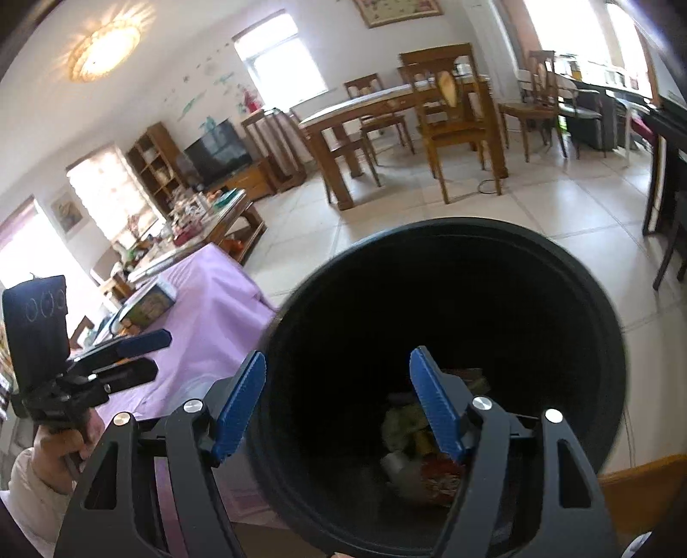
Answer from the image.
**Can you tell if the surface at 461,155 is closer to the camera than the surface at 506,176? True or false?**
false

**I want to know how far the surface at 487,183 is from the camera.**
about 1.51 m

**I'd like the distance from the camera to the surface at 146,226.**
about 3.39 m

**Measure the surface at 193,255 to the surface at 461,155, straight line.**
about 2.33 m

